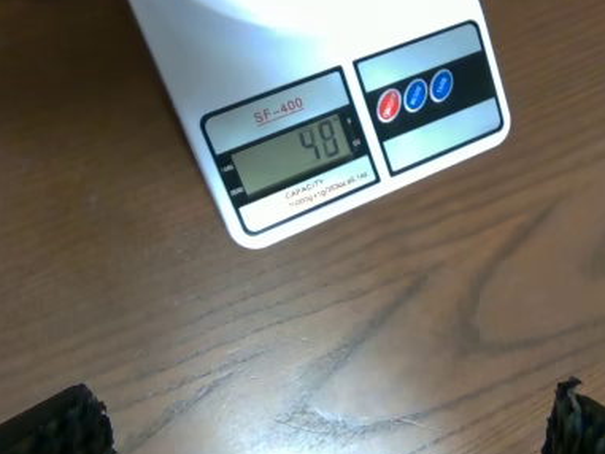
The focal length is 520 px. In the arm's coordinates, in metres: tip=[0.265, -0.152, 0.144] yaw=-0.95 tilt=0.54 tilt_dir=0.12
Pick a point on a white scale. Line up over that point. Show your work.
White scale: pixel (329, 65)
Spot straight below the gripper: (239, 317)
Error right in the image ≈ 0.035 m
Error up in the image ≈ 0.113 m
Image right, in the arm's axes = (cos(yaw), sin(yaw)) = (cos(-0.95), sin(-0.95)) = (0.582, -0.813)
Image up, in the arm's axes = (-sin(yaw), cos(yaw)) = (0.813, 0.582)
Move = error right × image right + error up × image up = 0.035 × (0.582, -0.813) + 0.113 × (0.813, 0.582) = (0.112, 0.037) m
Goal = tip + move = (0.265, -0.152) + (0.112, 0.037) = (0.377, -0.115) m
Distance to move = √(0.112² + 0.037²) = 0.118 m
Lined up already (within 0.02 m)? 0.118 ≥ 0.02, so no
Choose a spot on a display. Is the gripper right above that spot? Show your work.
Display: pixel (312, 146)
Spot straight below the gripper: (239, 317)
Error right in the image ≈ 0.028 m
Error up in the image ≈ 0.077 m
Image right, in the arm's axes = (cos(yaw), sin(yaw)) = (cos(-0.95), sin(-0.95)) = (0.582, -0.813)
Image up, in the arm's axes = (-sin(yaw), cos(yaw)) = (0.813, 0.582)
Move = error right × image right + error up × image up = 0.028 × (0.582, -0.813) + 0.077 × (0.813, 0.582) = (0.079, 0.022) m
Goal = tip + move = (0.265, -0.152) + (0.079, 0.022) = (0.344, -0.130) m
Distance to move = √(0.079² + 0.022²) = 0.082 m
Lined up (within 0.02 m)? 0.082 ≥ 0.02, so no
